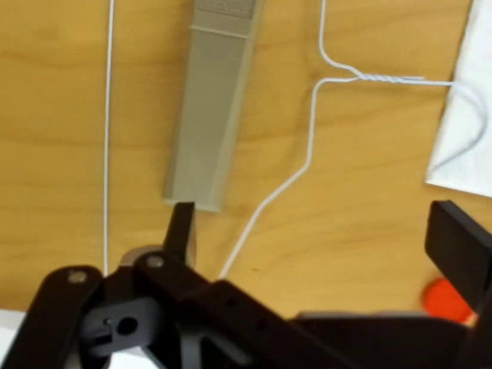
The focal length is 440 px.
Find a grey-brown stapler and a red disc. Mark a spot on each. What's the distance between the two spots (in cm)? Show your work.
Grey-brown stapler: pixel (217, 89), depth ~ 24.6 cm
Red disc: pixel (445, 301), depth ~ 27.9 cm
Offset in the image plane ~ 19.4 cm
Depth offset = 27.9 - 24.6 = 3.3 cm
Distance = sqrt(offset in the image plane**2 + depth offset**2) = sqrt(19.4**2 + 3.3**2) = 19.7 cm
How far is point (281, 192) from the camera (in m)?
0.271
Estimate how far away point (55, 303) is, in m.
0.098
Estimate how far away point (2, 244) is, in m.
0.272
